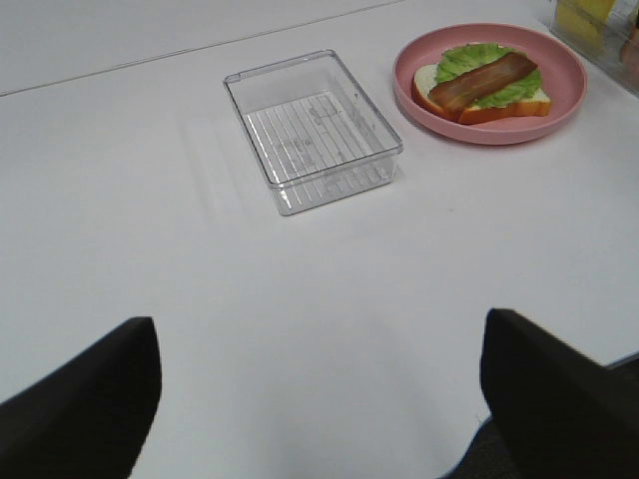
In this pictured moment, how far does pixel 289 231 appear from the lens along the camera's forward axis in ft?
1.527

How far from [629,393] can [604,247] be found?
1.316ft

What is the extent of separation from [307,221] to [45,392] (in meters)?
0.392

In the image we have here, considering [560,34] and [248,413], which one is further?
[560,34]

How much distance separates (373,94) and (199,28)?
0.302 meters

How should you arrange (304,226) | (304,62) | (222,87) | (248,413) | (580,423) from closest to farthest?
1. (580,423)
2. (248,413)
3. (304,226)
4. (304,62)
5. (222,87)

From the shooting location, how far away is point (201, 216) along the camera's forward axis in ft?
1.590

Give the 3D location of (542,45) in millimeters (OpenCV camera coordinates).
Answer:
(267, -205, 591)

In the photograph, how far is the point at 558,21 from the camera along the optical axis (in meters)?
0.642

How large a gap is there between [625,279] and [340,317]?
23.6 centimetres

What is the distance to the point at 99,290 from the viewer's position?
1.421 feet

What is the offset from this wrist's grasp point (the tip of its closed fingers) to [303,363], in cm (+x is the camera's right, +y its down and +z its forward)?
(-1.1, 8.0, 25.7)

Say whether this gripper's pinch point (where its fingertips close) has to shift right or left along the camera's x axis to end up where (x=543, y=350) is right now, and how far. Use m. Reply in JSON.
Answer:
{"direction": "right", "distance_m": 0.043}

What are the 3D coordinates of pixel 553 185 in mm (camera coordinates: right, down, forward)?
(229, -32, 482)

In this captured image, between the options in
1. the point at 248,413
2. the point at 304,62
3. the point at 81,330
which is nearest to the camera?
the point at 248,413

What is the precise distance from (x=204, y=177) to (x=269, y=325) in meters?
0.195

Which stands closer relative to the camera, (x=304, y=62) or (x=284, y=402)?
(x=284, y=402)

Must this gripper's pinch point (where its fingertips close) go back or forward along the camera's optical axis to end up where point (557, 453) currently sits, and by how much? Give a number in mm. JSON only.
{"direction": "back", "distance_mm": 32}

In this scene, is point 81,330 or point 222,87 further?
point 222,87

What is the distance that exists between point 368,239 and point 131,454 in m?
0.361

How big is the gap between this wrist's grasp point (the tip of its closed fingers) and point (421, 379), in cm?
26.9

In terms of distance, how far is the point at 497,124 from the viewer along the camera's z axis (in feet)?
1.761

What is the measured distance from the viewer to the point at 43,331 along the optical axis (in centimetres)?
41.0

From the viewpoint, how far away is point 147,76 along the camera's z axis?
651 mm

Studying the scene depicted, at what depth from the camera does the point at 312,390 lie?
364 mm

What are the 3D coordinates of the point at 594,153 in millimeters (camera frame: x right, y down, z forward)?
(282, -66, 507)

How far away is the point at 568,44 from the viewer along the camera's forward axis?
2.089 feet
